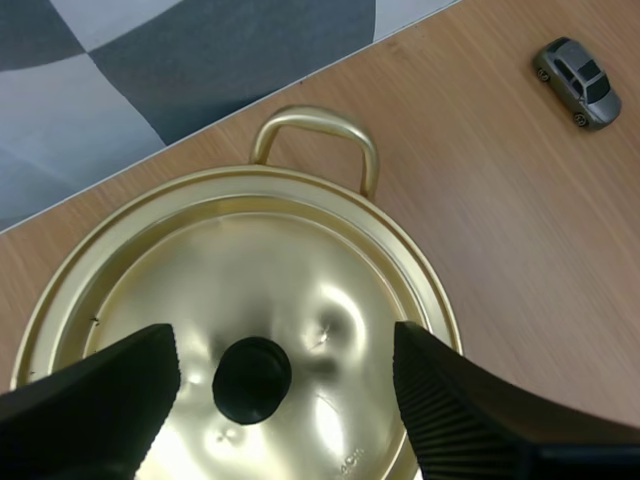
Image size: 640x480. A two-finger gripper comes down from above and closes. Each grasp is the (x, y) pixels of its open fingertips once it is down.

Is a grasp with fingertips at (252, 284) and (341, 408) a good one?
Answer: No

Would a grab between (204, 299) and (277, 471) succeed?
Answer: Yes

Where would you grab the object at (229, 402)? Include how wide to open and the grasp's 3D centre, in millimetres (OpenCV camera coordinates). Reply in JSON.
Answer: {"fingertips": [[217, 323], [301, 423]], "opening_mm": 50, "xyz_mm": [-26, 51, 149]}

